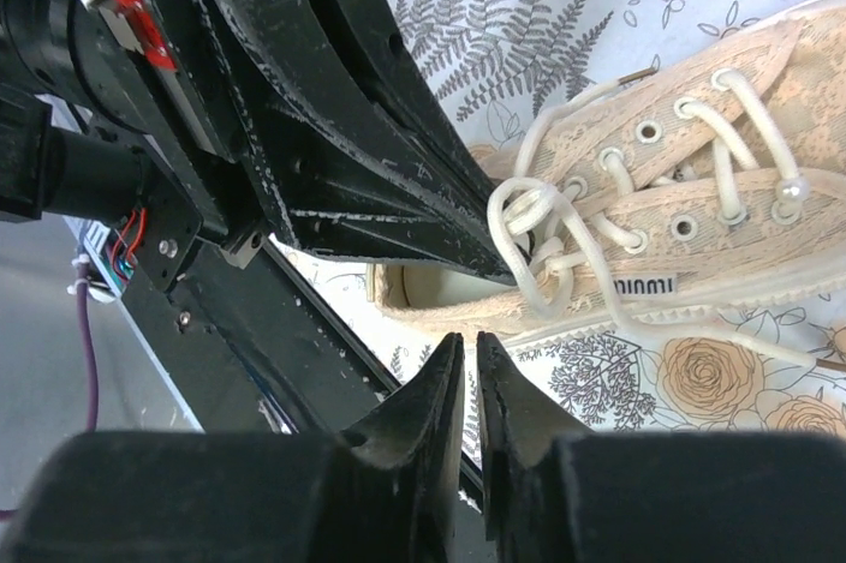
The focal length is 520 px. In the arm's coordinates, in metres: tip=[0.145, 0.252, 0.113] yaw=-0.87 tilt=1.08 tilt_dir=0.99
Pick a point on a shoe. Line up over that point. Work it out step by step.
Shoe: at (649, 235)
Spot straight below the gripper: (581, 346)
Gap right in the image ≈ 0.043 m
Gap up in the image ≈ 0.037 m
Image right, in the arm's axes = (cos(yaw), sin(yaw)) = (cos(-0.87), sin(-0.87)) = (0.645, -0.764)
Image up, in the arm's axes = (-sin(yaw), cos(yaw)) = (0.764, 0.645)
Move = gap right · image right + gap up · image up = 0.043 · (0.645, -0.764) + 0.037 · (0.764, 0.645) = (0.056, -0.009) m
Goal = tip + move = (0.145, 0.252) + (0.056, -0.009) = (0.201, 0.243) m
Length of the move = √(0.056² + (-0.009)²) = 0.057 m
Lined up already (within 0.02 m)? 0.057 ≥ 0.02, so no
